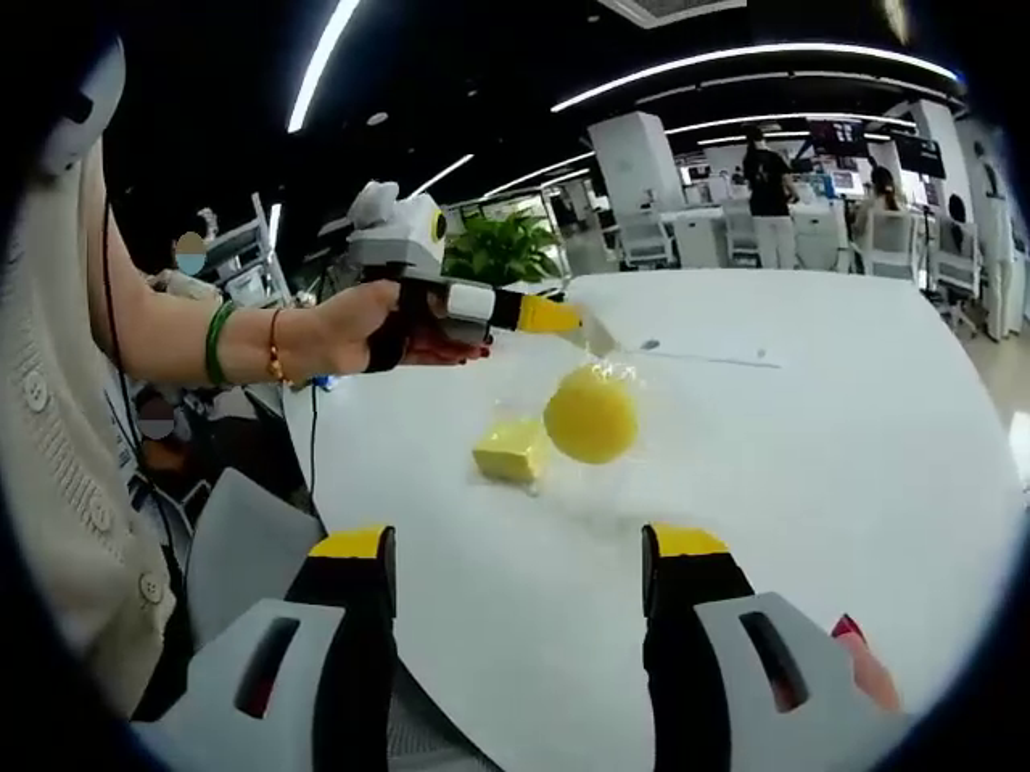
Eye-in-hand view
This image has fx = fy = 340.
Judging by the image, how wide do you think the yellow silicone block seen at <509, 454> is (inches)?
It measures about 3.6 inches.
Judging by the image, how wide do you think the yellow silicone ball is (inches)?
It measures about 2.7 inches.
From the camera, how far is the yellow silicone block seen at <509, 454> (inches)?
The depth is 15.2 inches.
